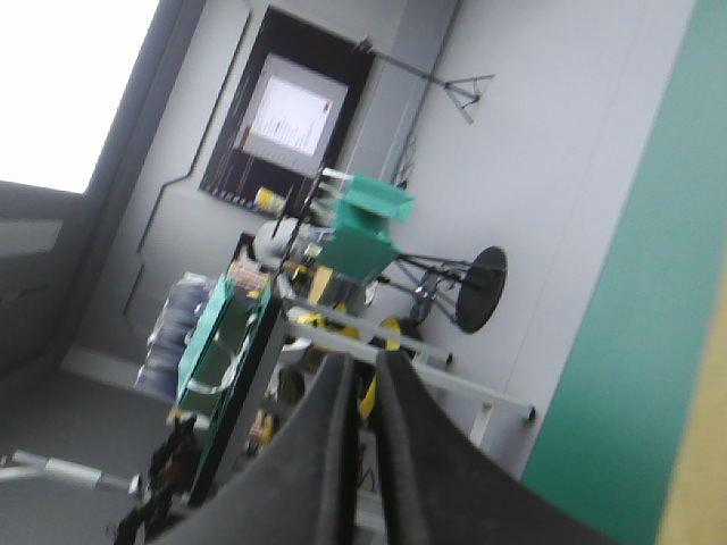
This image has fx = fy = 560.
distance from the surface at (245, 329) to the surface at (170, 319) - 0.6 m
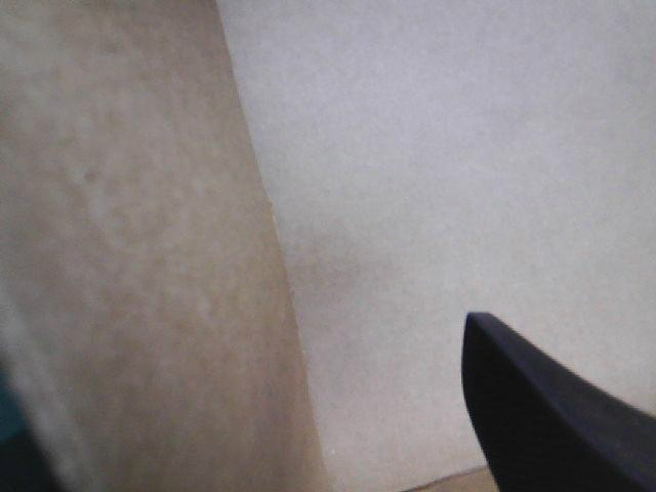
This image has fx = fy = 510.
distance from the surface at (395, 169) to the surface at (564, 351) - 0.1 m
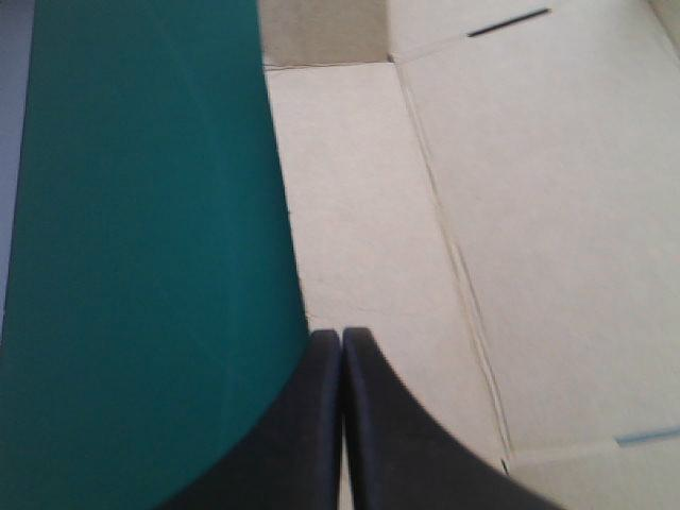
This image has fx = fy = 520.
distance from the surface at (300, 180) to the surface at (129, 384) - 0.2 m
